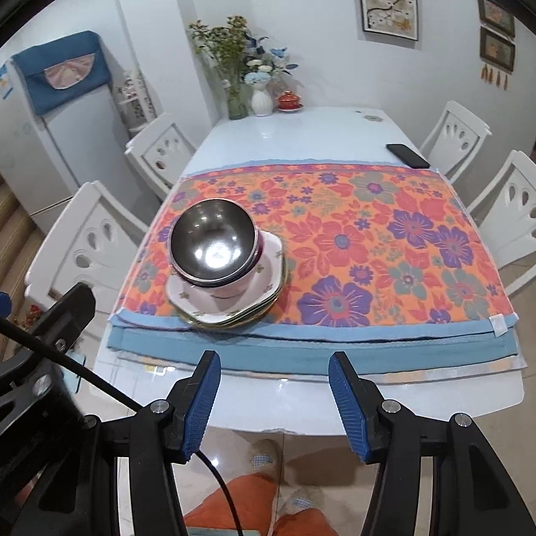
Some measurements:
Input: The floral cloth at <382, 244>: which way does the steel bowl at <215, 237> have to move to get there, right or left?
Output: Right
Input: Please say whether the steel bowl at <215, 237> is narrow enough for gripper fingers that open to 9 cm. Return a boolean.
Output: False
